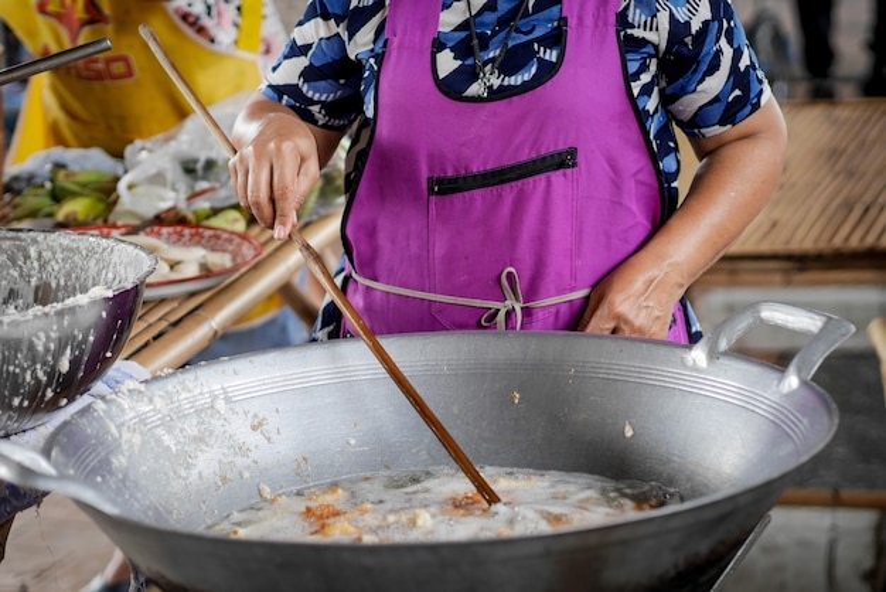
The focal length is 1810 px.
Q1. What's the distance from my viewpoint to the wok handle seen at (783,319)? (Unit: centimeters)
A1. 176.7 centimeters.

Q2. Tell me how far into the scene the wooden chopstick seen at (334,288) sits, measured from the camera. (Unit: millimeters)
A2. 1930 millimeters.

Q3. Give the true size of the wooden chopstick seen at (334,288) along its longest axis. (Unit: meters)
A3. 0.599 meters.

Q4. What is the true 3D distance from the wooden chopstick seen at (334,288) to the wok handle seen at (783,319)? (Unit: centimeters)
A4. 47.7 centimeters.

